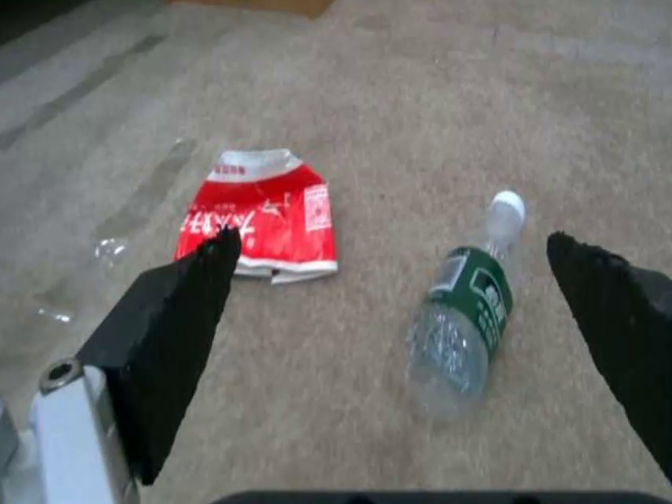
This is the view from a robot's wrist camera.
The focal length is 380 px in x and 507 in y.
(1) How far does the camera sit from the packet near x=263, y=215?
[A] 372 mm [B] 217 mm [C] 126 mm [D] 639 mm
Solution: A
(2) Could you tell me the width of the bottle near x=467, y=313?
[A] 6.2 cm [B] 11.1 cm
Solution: A
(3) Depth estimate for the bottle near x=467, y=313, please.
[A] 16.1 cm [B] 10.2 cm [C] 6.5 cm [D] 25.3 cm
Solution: D
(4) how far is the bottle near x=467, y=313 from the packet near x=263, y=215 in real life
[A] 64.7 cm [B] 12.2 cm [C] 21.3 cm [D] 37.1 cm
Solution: C
